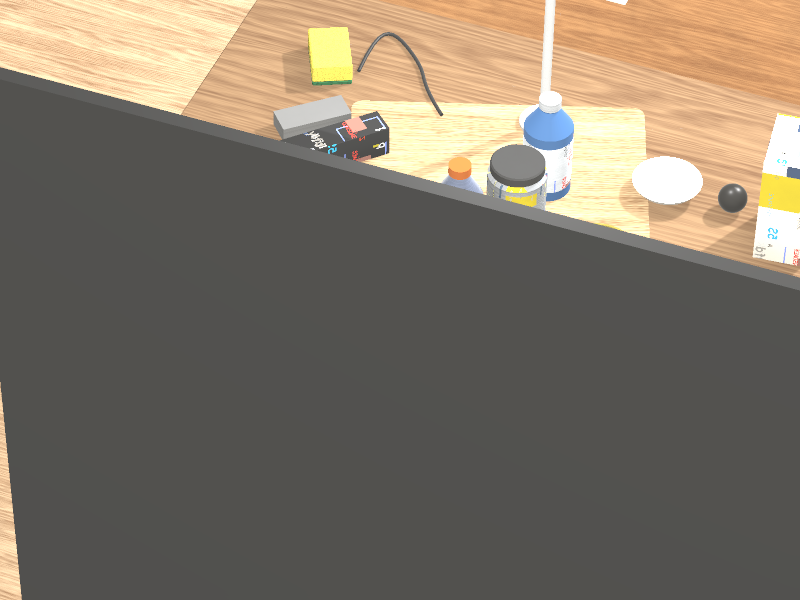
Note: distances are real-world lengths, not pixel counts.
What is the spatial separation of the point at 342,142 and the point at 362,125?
0.044 m

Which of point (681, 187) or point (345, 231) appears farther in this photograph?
point (681, 187)

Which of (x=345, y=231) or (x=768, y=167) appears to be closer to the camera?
(x=345, y=231)

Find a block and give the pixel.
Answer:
(310,116)

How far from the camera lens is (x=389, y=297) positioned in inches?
153.46

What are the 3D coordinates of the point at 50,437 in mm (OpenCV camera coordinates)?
(-450, 177, 4298)

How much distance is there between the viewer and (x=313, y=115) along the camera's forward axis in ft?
15.051

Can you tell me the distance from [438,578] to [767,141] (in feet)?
2.725

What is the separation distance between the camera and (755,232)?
439.5 centimetres

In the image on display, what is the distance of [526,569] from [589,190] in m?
0.628

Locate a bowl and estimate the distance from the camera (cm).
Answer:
(667, 180), 452.9 cm

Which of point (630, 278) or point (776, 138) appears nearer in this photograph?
point (630, 278)

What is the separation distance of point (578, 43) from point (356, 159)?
57.3 centimetres

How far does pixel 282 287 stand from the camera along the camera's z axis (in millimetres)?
3953

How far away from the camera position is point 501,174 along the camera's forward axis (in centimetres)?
432.6

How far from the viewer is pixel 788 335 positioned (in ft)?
12.155

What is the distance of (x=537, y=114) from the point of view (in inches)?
174.43

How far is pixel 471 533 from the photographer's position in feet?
13.519

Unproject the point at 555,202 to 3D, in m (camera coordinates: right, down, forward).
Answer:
(0.210, -0.131, 4.499)
